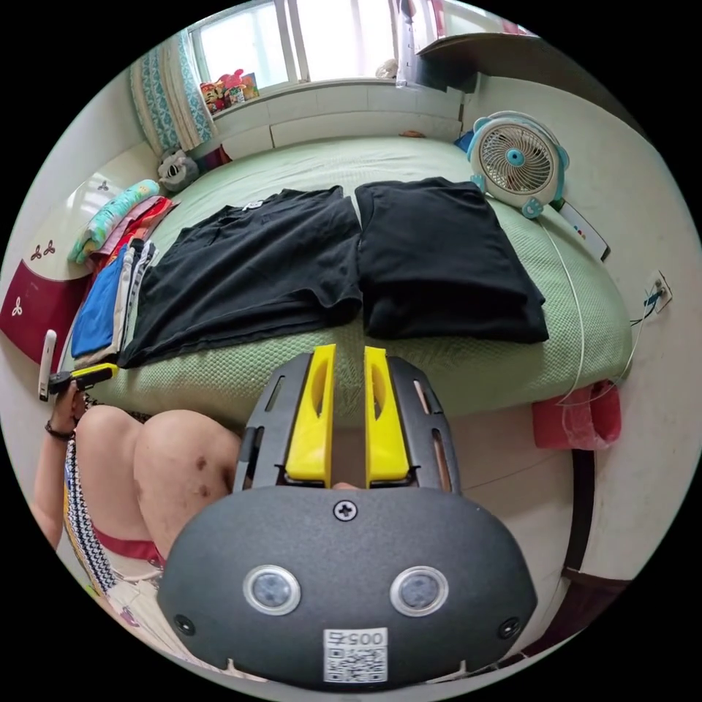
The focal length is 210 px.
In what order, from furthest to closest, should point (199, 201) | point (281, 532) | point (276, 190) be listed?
point (199, 201) → point (276, 190) → point (281, 532)

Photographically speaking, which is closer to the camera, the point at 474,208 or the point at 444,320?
the point at 444,320

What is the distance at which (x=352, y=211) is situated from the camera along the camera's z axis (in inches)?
12.59

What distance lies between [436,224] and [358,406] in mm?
278

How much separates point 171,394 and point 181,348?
8.4 centimetres

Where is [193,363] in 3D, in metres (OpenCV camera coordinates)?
(-0.246, 0.010, 0.260)

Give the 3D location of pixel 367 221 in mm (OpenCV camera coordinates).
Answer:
(20, -195, 261)

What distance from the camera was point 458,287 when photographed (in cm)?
19.7

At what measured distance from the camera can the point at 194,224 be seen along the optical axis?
0.445 metres

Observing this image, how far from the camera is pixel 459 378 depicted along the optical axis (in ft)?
0.778

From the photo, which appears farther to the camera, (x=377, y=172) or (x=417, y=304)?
(x=377, y=172)

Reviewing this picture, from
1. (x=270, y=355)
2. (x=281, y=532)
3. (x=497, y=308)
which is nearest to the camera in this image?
(x=281, y=532)

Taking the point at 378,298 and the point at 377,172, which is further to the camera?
the point at 377,172

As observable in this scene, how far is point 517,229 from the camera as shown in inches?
12.31

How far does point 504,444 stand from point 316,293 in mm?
765

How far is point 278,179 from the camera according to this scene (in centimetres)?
51.5

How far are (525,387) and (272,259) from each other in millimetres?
450

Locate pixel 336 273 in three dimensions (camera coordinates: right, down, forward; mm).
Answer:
(-25, -118, 275)

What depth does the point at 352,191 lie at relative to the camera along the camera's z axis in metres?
0.396

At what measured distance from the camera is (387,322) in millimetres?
210

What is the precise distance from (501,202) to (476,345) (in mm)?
491

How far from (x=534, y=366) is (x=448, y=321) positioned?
169 millimetres

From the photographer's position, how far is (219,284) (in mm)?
308
